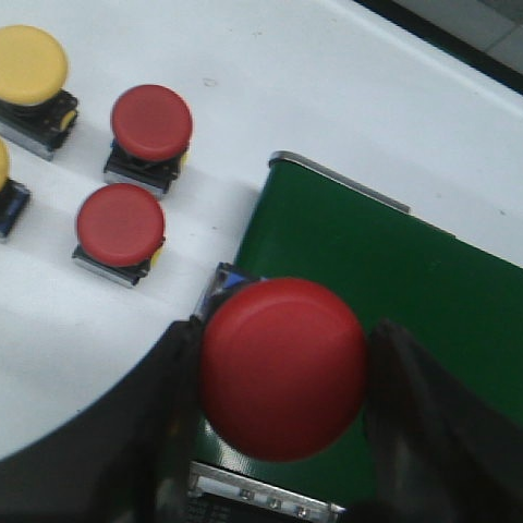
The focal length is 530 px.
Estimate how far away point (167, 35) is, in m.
0.35
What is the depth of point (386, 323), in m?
0.12
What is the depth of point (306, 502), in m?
0.24
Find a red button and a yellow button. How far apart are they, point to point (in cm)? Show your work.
Red button: pixel (149, 120), depth ≈ 25.6 cm
Yellow button: pixel (21, 60), depth ≈ 24.3 cm
Gap across the image ≈ 5.9 cm
Depth gap = 25.6 - 24.3 = 1.3 cm
Distance = sqrt(gap across the image^2 + depth gap^2) = sqrt(5.9^2 + 1.3^2) = 6.0 cm
